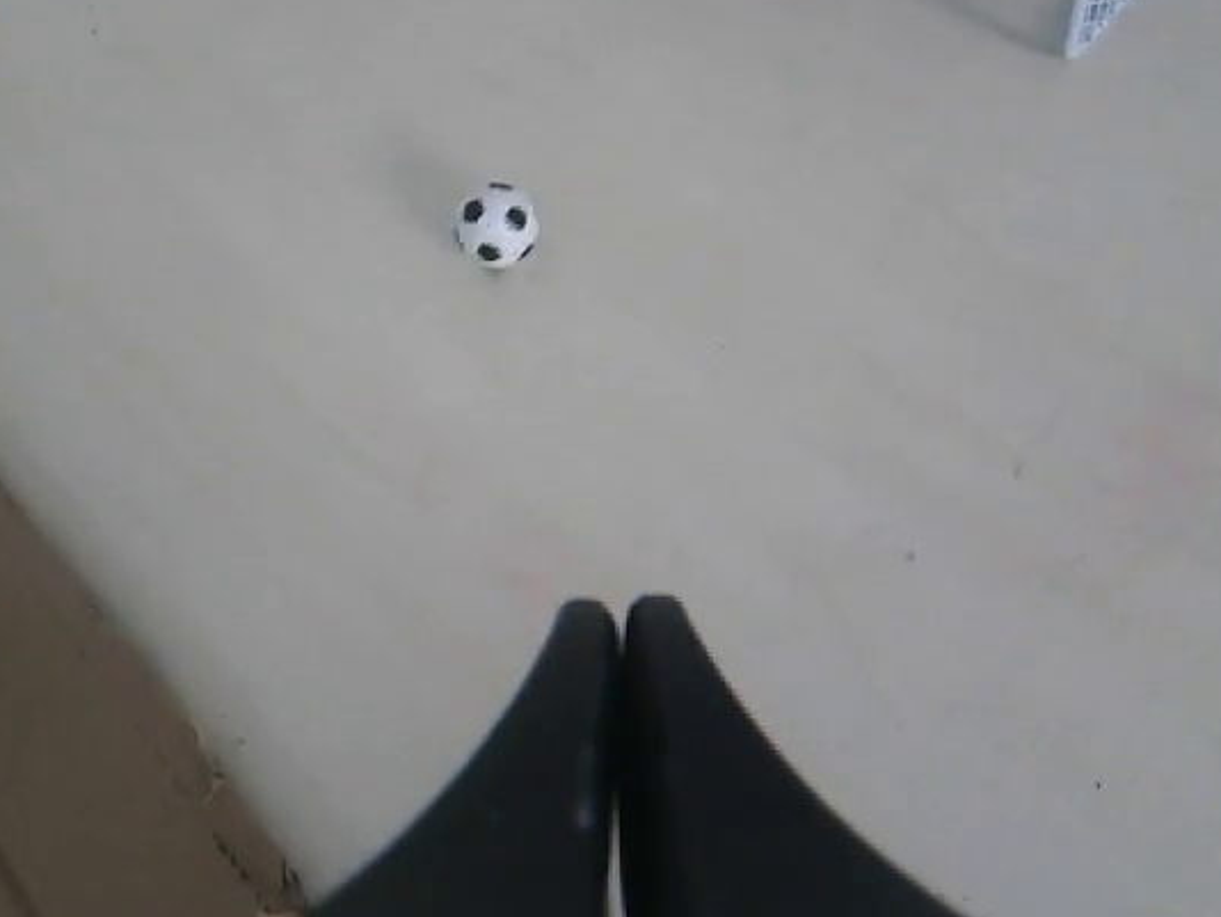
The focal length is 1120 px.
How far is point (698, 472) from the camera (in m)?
0.42
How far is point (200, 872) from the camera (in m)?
0.37
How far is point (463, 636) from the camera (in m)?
0.41
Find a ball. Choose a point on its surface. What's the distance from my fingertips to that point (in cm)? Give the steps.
Where the fingertips would meet: pixel (625, 679), depth ≈ 12.0 cm
Ball: pixel (499, 229), depth ≈ 46.6 cm
Ahead = object depth - fingertip depth = 46.6 - 12.0 = 34.6 cm
Right of the fingertips ≈ -5.4 cm
Down from the fingertips ≈ -9.4 cm
Total distance = √(ahead² + right² + down²) = √(34.6² + (-5.4)² + (-9.4)²) = 36.3 cm
